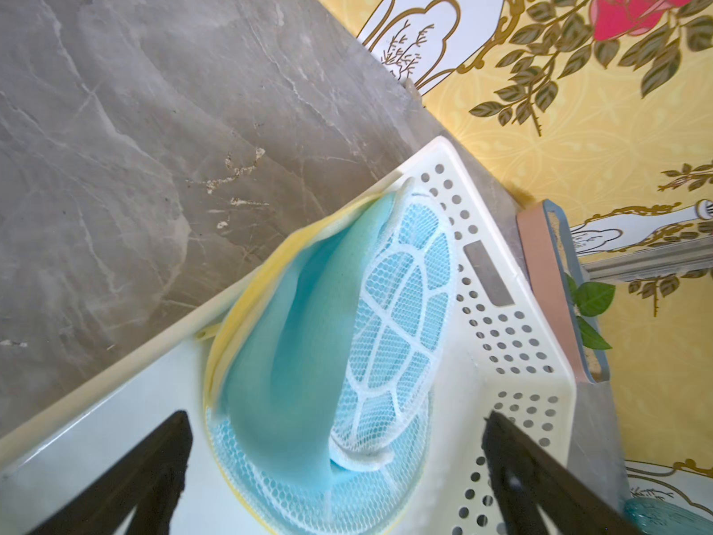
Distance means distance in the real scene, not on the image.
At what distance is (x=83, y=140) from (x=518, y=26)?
0.450 meters

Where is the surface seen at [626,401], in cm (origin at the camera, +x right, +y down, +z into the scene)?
(53.4, 24.9, 64.8)

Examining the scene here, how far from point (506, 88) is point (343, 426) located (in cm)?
45.8

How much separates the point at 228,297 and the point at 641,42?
0.520 m

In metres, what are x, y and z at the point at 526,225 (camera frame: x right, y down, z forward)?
(0.279, -0.066, 0.517)

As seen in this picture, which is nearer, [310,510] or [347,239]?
[347,239]

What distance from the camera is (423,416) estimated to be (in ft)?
0.796

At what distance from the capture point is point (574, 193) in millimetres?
577

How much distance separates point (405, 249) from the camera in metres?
0.214

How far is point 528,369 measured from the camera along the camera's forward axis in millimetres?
324

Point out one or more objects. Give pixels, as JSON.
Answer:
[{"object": "bag", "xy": [300, 371]}]

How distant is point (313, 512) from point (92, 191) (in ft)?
0.694

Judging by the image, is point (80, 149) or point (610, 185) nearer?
point (80, 149)

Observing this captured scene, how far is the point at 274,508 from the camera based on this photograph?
159mm

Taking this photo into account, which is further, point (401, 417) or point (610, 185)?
point (610, 185)

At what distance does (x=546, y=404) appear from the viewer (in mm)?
301

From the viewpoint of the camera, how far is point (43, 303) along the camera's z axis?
0.134m

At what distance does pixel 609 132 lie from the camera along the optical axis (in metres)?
0.467
